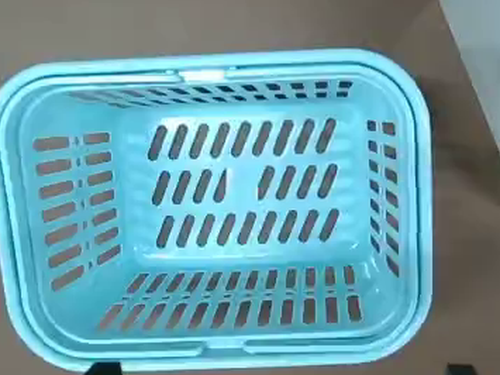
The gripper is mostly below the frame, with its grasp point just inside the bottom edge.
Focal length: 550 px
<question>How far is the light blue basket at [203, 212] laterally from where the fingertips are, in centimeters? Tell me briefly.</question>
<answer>11.9 centimetres to the left, roughly.</answer>
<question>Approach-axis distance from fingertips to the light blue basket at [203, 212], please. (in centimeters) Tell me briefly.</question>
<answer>42.4 centimetres forward.</answer>
